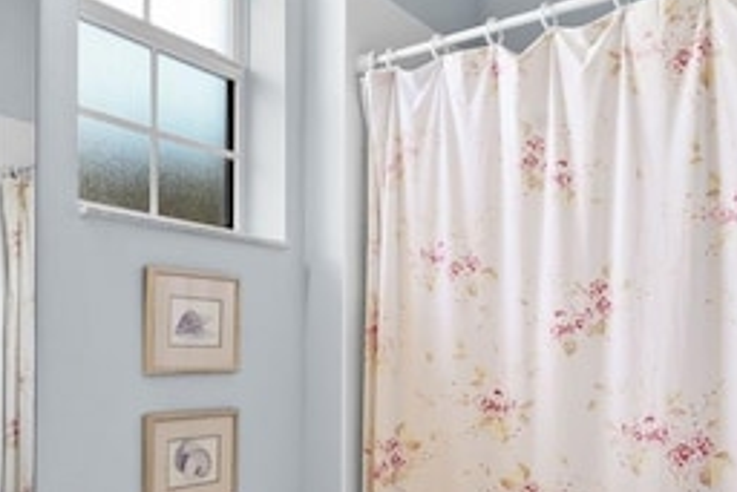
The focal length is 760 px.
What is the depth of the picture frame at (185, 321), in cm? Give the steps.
Edge pixels: (190, 270), (190, 374)
True size ≈ 21.9 cm
Size in the image = 374 − 270 = 104 px
Distance from the camera = focal length × true size ÷ size in the image = 760 × 21.9 ÷ 104 = 160.0 cm
